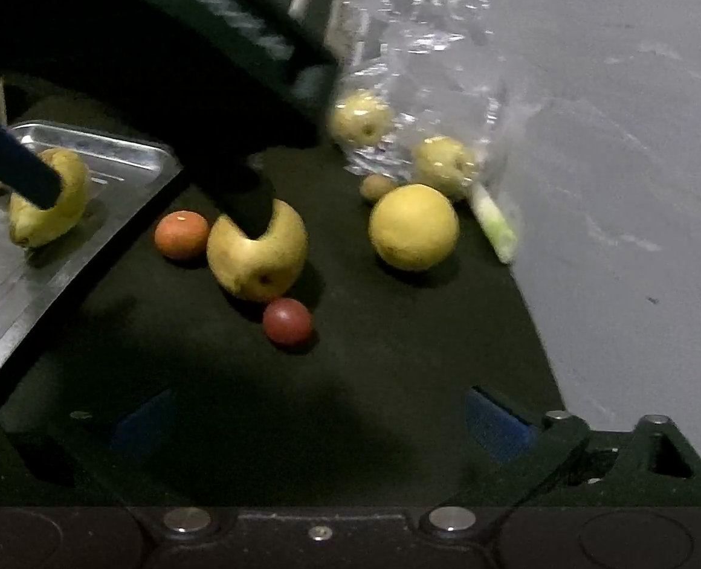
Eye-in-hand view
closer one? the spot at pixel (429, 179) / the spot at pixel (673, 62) the spot at pixel (673, 62)
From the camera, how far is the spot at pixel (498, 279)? 0.329 meters
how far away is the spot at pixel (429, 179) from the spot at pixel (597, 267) 0.174 meters
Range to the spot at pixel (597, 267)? 0.244 meters
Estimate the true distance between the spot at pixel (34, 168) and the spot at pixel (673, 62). 0.309 meters
